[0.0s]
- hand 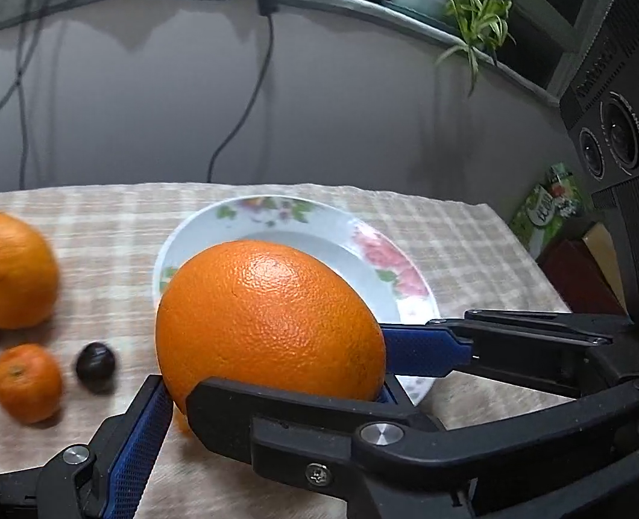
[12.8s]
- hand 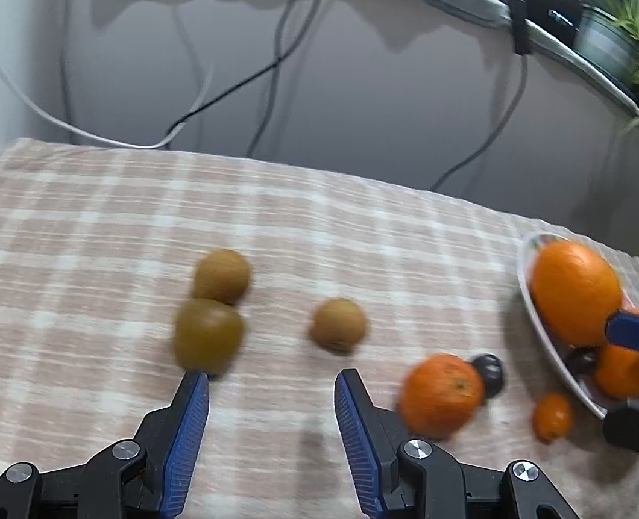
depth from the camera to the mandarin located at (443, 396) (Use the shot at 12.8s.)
~0.145 m
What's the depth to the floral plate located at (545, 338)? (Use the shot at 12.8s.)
~0.183 m
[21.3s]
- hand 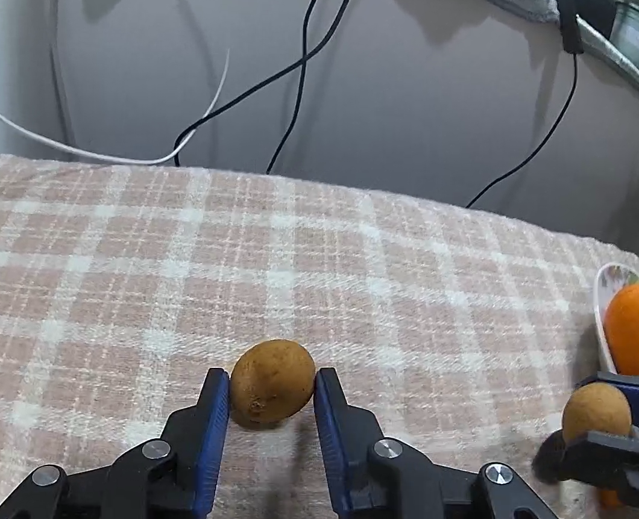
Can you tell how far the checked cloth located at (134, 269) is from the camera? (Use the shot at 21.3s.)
~0.153 m
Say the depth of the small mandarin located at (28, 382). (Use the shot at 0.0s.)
~0.120 m
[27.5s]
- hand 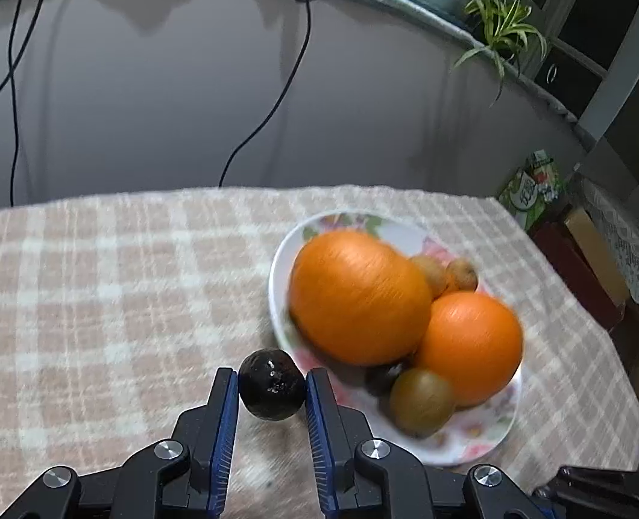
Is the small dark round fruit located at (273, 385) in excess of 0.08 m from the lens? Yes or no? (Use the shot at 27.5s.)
yes
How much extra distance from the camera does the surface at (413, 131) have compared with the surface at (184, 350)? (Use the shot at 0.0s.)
~0.465 m
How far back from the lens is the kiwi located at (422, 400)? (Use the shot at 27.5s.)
~0.157 m
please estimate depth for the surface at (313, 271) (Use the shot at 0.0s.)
~0.103 m
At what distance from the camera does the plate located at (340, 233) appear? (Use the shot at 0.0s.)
~0.279 m
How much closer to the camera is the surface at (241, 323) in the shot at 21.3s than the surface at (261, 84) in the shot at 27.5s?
0.232 m
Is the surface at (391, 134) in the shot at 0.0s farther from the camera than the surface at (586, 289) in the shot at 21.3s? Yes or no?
yes
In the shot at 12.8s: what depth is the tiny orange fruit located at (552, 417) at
~0.168 m
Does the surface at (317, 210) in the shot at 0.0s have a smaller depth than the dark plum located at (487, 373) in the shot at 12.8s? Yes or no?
no
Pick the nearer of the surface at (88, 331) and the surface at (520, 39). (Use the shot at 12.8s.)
the surface at (88, 331)
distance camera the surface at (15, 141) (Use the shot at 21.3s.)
~0.223 m
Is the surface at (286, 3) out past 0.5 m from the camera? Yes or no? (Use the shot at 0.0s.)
no
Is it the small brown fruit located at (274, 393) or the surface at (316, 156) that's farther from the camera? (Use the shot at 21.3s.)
the surface at (316, 156)
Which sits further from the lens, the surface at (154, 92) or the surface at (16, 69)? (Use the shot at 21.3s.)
the surface at (154, 92)
